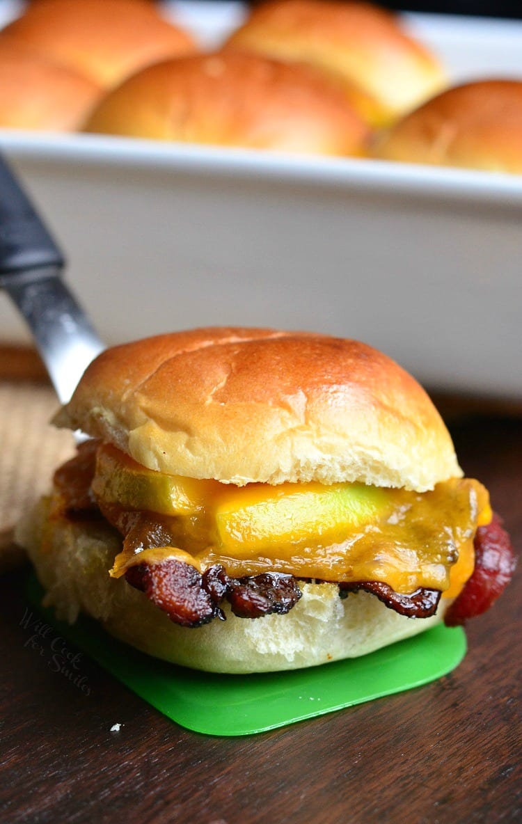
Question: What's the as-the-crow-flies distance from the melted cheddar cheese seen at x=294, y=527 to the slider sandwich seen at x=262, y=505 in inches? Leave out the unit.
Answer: 0.3

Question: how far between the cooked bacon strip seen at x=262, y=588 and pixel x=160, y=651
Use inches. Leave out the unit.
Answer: 1.0

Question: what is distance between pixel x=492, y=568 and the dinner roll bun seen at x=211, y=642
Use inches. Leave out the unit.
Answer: 2.2

